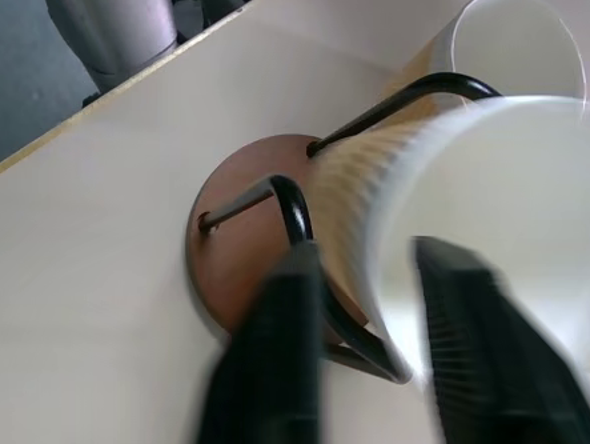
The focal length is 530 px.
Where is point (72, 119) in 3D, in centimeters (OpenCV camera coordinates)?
(-9.8, -4.6, 23.1)

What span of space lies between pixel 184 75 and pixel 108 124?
4.3 centimetres

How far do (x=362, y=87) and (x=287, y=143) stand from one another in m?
0.060

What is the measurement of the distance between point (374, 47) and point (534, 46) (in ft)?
0.309

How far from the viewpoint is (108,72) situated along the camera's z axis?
458 mm

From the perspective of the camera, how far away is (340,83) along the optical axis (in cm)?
28.0

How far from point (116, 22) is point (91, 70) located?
0.084 meters

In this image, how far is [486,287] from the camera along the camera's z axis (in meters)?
0.078

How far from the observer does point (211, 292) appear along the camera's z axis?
0.781 ft

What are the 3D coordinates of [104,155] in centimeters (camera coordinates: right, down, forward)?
(-8.5, -3.0, 23.4)

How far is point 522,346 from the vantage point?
69mm

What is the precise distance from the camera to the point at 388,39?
0.963 feet

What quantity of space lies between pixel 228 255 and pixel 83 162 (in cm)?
7.6

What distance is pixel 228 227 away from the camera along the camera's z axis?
244mm

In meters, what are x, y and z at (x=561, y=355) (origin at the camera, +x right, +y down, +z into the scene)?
(0.036, 0.018, 0.070)

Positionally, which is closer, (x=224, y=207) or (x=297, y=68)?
(x=224, y=207)

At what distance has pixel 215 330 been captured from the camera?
0.245 m

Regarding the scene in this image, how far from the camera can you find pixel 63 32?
0.430 m

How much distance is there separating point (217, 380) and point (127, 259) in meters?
0.174
